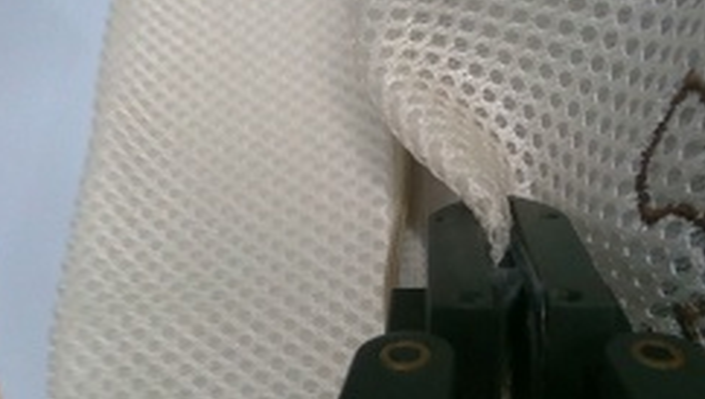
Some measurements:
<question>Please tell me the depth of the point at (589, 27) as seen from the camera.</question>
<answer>about 10.3 cm</answer>
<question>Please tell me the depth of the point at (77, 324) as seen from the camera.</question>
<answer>about 14.7 cm</answer>
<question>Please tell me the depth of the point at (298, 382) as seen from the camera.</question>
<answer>about 11.1 cm</answer>
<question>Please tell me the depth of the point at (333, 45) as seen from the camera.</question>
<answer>about 15.5 cm</answer>
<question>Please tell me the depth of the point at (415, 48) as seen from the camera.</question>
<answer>about 12.3 cm</answer>
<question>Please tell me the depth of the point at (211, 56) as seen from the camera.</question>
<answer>about 16.4 cm</answer>
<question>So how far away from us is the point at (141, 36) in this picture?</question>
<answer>about 17.2 cm</answer>
